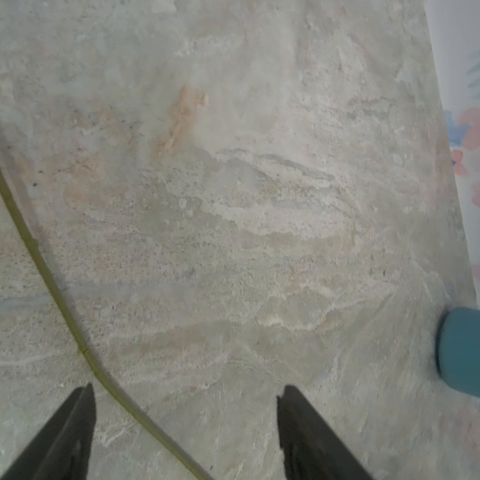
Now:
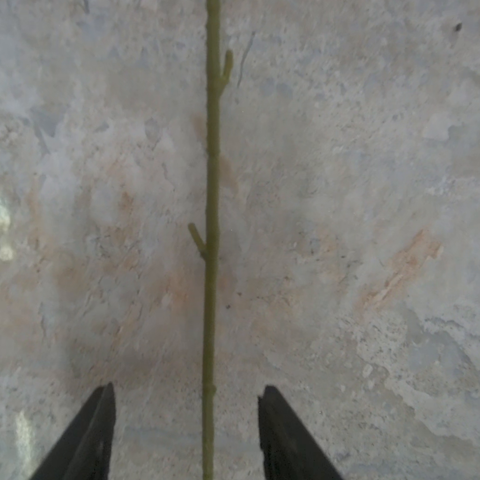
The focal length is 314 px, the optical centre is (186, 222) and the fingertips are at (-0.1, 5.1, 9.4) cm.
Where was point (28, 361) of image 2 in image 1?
out of view
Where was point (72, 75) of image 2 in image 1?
out of view
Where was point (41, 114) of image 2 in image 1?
out of view
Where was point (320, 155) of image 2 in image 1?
[66, 44]
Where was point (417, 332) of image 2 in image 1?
[212, 164]
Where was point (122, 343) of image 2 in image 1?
out of view
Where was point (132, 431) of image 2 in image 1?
out of view
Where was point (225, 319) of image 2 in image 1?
[36, 195]
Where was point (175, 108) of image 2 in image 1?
out of view
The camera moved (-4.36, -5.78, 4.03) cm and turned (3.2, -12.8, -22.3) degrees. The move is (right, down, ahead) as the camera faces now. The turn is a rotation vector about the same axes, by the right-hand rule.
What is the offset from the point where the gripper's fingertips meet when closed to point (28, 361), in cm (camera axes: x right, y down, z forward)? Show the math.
Same point in image 1: out of view, so can't triangulate
Estimated depth ≈ 10.0 cm
Right of the camera ≈ -5.0 cm
Down from the camera ≈ 4.1 cm
Offset = (right, down, depth) - fingertips = (-5.0, 4.1, 10.0) - (-0.1, 5.1, 9.4) = (-4.9, -1.0, 0.6) cm
If I closed now, would that point be between the fingertips? maybe
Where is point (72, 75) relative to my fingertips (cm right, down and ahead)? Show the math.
Same point in image 1: out of view, so can't triangulate
Estimated depth ≈ 9.4 cm
Right of the camera ≈ -3.4 cm
Down from the camera ≈ -4.2 cm
Offset = (right, down, depth) - fingertips = (-3.4, -4.2, 9.4) - (-0.1, 5.1, 9.4) = (-3.3, -9.3, 0.0) cm
If I closed now, would that point be between the fingertips? no
